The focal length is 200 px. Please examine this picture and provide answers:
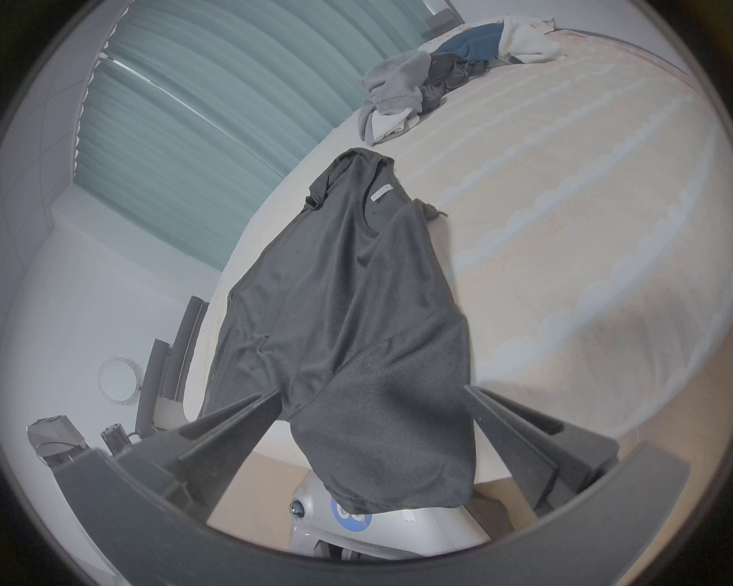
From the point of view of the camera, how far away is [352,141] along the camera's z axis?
1.651ft

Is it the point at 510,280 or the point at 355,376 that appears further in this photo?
the point at 355,376

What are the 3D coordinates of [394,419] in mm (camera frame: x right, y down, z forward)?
(19, 85, 117)

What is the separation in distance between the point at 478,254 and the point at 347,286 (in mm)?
130

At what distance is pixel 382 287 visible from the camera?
17.6 centimetres

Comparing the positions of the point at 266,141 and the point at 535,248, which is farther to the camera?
the point at 266,141

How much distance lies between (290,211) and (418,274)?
512 mm

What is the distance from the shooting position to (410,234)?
17.2 cm

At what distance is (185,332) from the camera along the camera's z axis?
1666mm

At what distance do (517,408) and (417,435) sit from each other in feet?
0.230

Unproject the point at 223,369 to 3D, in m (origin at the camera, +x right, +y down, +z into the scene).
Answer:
(-0.306, 0.166, 0.353)

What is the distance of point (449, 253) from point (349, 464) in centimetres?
18.4

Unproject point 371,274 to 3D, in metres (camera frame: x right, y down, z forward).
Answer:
(0.006, -0.018, 0.191)

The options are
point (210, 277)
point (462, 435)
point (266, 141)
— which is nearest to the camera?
point (462, 435)

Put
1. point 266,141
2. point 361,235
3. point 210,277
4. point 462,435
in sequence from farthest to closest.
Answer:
point 210,277 > point 266,141 > point 361,235 > point 462,435

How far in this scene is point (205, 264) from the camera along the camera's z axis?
6.913ft

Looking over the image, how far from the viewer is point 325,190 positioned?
0.383 metres

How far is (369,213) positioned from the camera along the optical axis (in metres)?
0.247

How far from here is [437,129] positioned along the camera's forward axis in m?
0.247

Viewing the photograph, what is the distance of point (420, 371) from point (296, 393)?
142mm

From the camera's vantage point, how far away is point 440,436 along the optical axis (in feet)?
0.319

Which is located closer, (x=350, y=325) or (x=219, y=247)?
(x=350, y=325)

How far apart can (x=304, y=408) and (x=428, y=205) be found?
0.750ft
